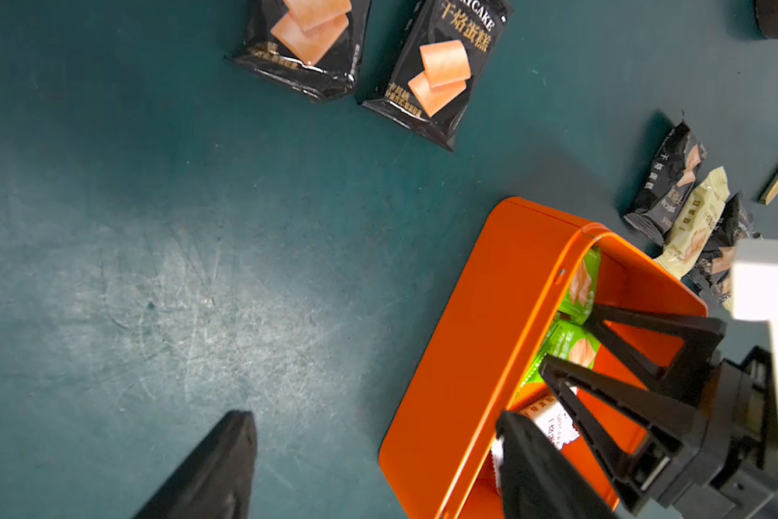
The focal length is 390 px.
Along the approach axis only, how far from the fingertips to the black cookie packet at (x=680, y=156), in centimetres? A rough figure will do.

21 cm

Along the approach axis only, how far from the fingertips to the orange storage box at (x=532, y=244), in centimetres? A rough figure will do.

11 cm

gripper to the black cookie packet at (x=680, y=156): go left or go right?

right

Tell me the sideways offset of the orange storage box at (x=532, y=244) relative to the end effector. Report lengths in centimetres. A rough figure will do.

right by 8 cm

